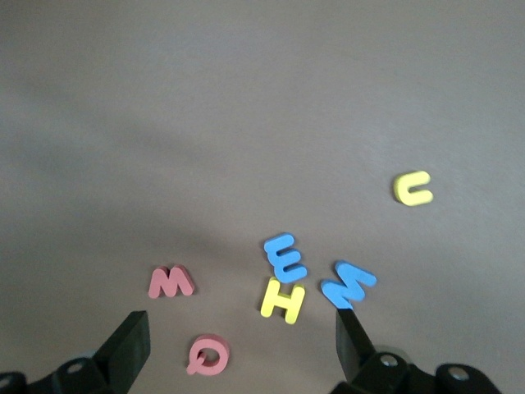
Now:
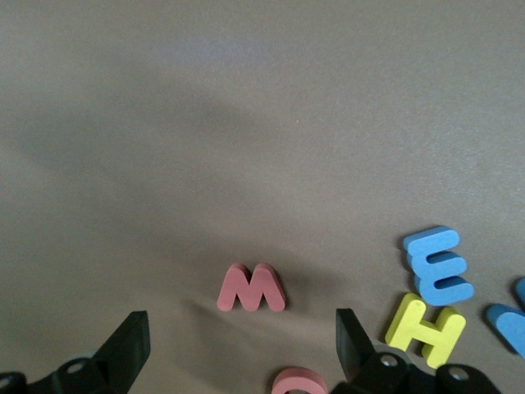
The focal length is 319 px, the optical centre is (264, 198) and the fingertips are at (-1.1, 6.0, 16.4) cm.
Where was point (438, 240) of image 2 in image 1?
[282, 241]
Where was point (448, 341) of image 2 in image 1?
[296, 304]
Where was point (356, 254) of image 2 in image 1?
[235, 254]
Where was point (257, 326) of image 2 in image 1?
[177, 307]
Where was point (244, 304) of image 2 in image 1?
[166, 292]
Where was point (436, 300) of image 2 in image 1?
[285, 279]
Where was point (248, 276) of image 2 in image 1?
[168, 273]
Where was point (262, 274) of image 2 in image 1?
[176, 271]
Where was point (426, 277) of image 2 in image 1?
[278, 265]
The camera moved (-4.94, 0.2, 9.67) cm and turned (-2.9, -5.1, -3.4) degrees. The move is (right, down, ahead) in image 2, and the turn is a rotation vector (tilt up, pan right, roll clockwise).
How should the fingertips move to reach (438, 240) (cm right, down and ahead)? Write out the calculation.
Same point in image 1: (282, 241)
Lens distortion: small
Corrected for the turn = (282, 241) rotated by (2.9, 5.1, 3.4) degrees = (308, 227)
Disparity in x = 308 - 438 = -130 px
Pixels from centre = 308 - 264 = 44 px
Depth = (focal length * move right - pixels from centre * move ahead) / disparity = (319 * (-4.94) - 44 * 9.67) / (-130) = (-1575.86 - 425.48) / (-130) = -2001.34 / (-130) = 15.4 cm
Right of the camera = (x - centre x) * depth / focal length = (438 - 264) * 15.4 / 319 = 8.4 cm
Down from the camera = (y - centre y) * depth / focal length = (240 - 198) * 15.4 / 319 = 2.0 cm
Offset = (right, down, depth) - fingertips = (8.4, 2.0, 15.4) - (-1.1, 6.0, 16.4) = (9.5, -4.0, -1.0) cm
If I closed now, would that point be between the fingertips? no
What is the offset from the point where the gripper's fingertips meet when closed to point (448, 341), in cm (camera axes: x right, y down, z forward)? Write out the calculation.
Same point in image 1: (296, 304)
Lens distortion: small
Corrected for the turn = (296, 304) rotated by (2.9, 5.1, 3.4) degrees = (318, 290)
Disparity in x = 318 - 448 = -130 px
Pixels from centre = 318 - 264 = 54 px
Depth = (focal length * move right - pixels from centre * move ahead) / disparity = (319 * (-4.94) - 54 * 9.67) / (-130) = (-1575.86 - 522.18) / (-130) = -2098.04 / (-130) = 16.1 cm
Right of the camera ~ 9.4 cm
Down from the camera ~ 7.4 cm
Offset = (right, down, depth) - fingertips = (9.4, 7.4, 16.1) - (-1.1, 6.0, 16.4) = (10.5, 1.4, -0.3) cm
If I closed now, would that point be between the fingertips? no
